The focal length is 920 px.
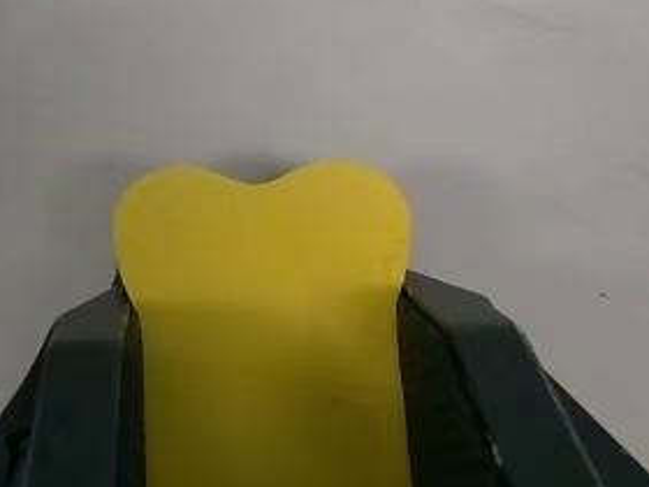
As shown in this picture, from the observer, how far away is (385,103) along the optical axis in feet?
0.36

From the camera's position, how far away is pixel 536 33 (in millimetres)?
114

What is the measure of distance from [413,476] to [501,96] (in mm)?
48

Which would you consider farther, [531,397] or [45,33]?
[45,33]

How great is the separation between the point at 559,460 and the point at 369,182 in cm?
3.7

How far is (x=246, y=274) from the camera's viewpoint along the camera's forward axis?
9.2 centimetres

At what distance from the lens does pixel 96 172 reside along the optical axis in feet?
0.35

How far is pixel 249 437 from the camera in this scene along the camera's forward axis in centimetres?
8.8

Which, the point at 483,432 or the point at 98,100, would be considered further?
the point at 98,100

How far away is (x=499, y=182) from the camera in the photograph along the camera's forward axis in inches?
4.48

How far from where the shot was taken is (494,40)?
0.11 meters

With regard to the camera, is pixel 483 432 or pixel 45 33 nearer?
pixel 483 432

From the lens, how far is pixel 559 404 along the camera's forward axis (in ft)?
0.24

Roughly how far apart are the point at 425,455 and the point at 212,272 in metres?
0.03

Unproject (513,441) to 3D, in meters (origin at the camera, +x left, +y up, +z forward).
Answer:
(-0.014, -0.015, 0.070)

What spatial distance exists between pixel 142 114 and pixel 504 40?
4.4 centimetres

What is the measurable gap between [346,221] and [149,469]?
1.25 inches

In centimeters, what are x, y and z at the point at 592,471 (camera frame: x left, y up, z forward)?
(-1.9, -1.7, 7.0)

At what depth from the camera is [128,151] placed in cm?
10.6

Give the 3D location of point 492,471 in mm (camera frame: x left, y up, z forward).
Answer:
(-12, -17, 69)
